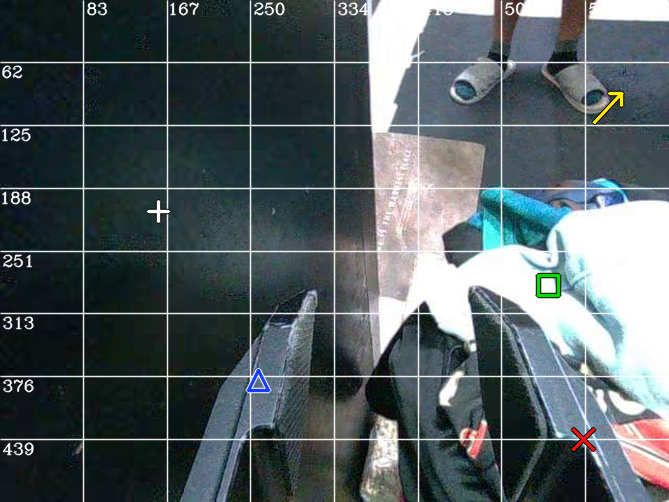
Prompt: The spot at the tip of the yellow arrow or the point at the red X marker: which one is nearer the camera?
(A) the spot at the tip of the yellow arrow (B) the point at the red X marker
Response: B

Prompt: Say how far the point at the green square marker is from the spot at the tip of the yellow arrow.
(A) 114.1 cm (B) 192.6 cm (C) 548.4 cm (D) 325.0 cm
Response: A

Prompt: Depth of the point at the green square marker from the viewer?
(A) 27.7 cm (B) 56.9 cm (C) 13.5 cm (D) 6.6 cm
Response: A

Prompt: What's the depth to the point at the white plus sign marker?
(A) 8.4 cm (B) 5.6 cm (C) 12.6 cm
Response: C

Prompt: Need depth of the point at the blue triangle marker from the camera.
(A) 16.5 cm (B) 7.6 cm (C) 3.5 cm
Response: B

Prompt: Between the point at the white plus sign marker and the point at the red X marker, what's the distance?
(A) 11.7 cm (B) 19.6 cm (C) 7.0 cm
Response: A

